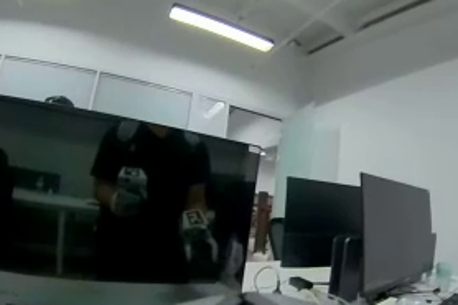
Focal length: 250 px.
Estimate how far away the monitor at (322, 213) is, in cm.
105.7
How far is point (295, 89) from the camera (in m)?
3.671
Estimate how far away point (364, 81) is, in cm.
267.9
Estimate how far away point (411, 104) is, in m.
2.107
